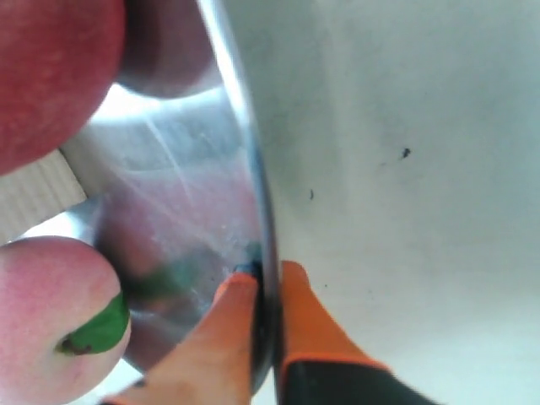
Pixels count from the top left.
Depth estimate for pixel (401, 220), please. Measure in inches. 5 in
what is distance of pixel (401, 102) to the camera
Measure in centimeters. 12 cm
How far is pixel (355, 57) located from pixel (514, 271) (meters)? 0.08 m
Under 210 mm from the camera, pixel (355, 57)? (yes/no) yes
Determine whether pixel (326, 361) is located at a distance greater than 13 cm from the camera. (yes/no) no
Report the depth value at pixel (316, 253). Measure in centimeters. 16 cm
